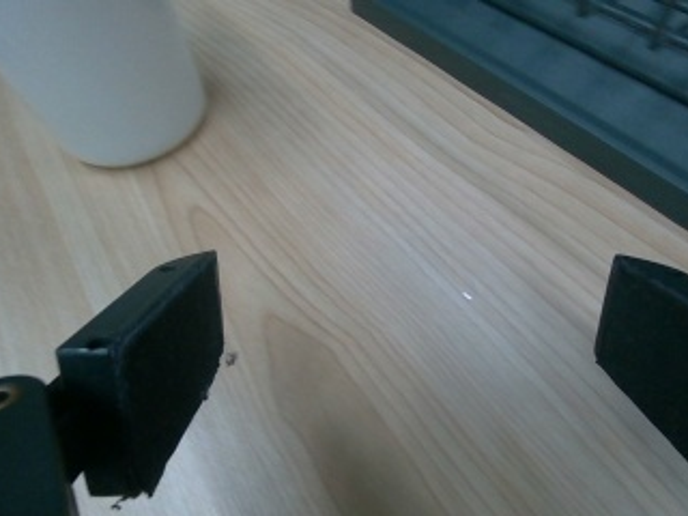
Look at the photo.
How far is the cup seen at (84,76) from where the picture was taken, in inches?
Somewhere near 6 in.
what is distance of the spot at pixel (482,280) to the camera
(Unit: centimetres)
16 cm.
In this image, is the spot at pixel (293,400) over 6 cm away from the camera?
yes
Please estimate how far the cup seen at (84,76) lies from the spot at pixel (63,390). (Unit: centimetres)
My estimate is 14 cm.
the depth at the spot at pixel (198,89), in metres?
0.20 m from the camera.
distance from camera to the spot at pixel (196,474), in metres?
0.13 m, roughly.
